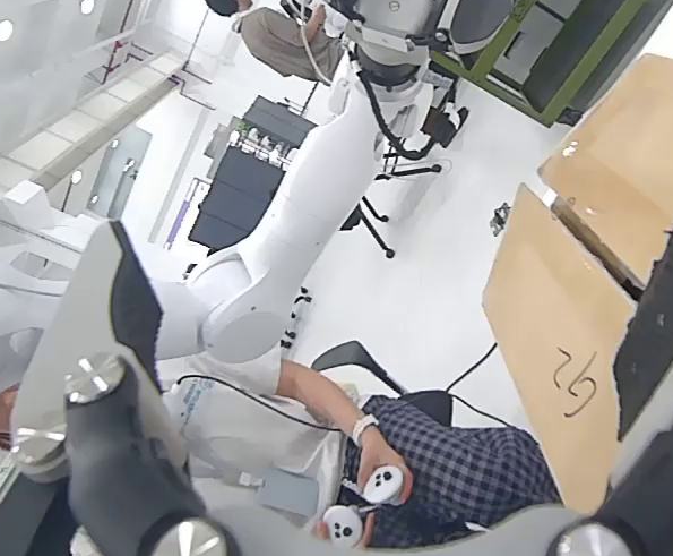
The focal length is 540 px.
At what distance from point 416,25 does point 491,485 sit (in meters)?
0.744

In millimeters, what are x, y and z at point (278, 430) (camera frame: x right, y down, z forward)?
(-118, 291, 1122)

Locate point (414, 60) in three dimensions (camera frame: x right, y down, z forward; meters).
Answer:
(0.058, -0.178, 0.426)

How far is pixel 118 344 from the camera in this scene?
0.309 ft

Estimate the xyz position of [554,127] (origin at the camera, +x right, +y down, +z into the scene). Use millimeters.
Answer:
(837, -585, 2005)

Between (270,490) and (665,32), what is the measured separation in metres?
0.993

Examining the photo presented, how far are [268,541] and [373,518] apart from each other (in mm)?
1020

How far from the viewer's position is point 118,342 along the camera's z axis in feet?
0.319

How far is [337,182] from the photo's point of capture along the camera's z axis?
54.3 cm

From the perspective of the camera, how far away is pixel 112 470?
7.5 centimetres

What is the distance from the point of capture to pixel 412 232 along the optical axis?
292.2cm

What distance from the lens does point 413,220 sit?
2956 millimetres

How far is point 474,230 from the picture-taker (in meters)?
2.313

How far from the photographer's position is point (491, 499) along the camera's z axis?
885 millimetres

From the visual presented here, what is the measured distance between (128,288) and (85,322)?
1.2 centimetres

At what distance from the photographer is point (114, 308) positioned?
0.335 feet

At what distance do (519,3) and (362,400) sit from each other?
133.5 centimetres
